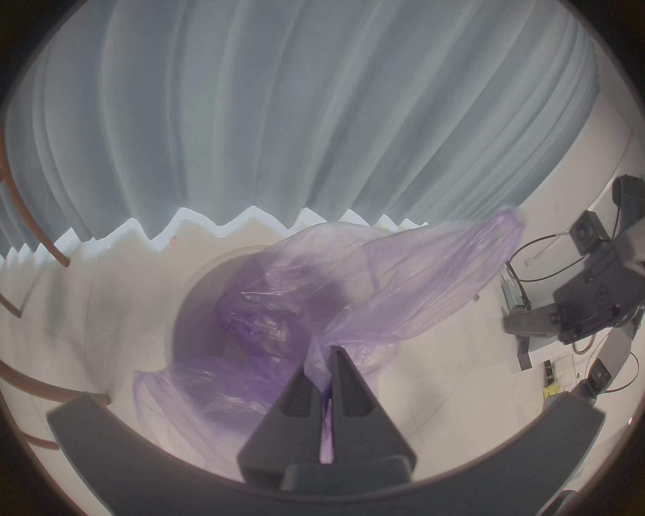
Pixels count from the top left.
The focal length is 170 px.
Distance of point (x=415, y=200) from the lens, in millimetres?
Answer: Roughly 694 millimetres.
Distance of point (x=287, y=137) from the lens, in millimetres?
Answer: Roughly 348 millimetres.
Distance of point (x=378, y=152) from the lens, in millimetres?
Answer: Roughly 405 millimetres.
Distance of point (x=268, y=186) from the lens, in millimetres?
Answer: Roughly 471 millimetres.
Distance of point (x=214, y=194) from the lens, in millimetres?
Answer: Roughly 369 millimetres.
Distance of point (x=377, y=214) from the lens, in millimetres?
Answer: Roughly 674 millimetres.
